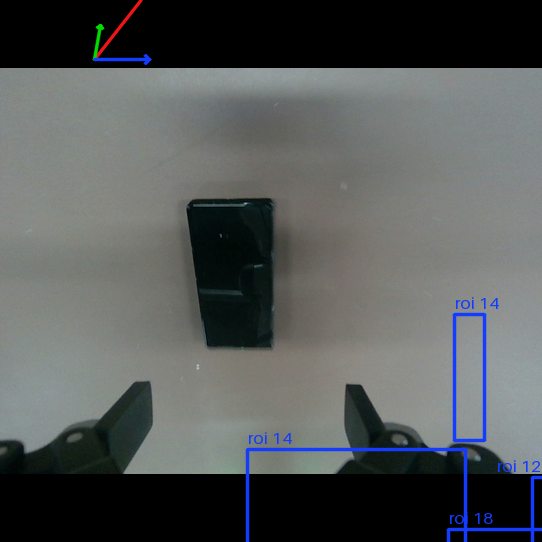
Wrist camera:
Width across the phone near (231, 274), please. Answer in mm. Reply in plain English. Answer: My estimate is 71 millimetres.
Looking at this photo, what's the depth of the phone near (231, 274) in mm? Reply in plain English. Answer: Around 300 millimetres.
